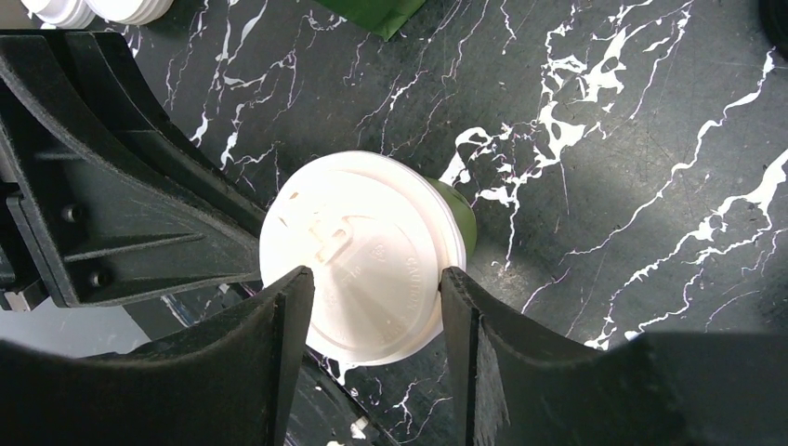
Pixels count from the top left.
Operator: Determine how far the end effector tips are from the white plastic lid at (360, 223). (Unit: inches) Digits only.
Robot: 0.8
